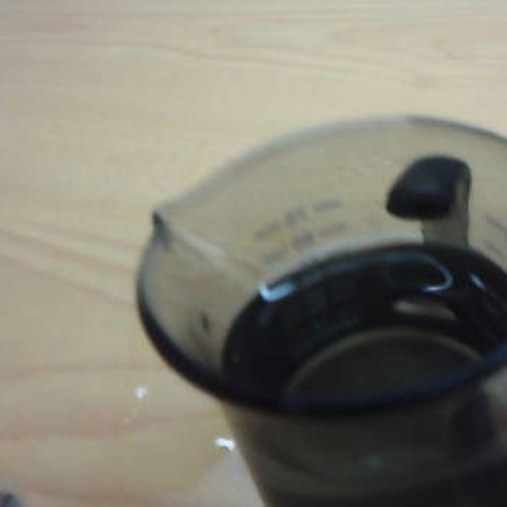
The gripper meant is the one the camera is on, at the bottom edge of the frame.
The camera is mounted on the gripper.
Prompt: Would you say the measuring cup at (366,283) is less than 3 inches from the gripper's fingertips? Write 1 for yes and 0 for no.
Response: 1

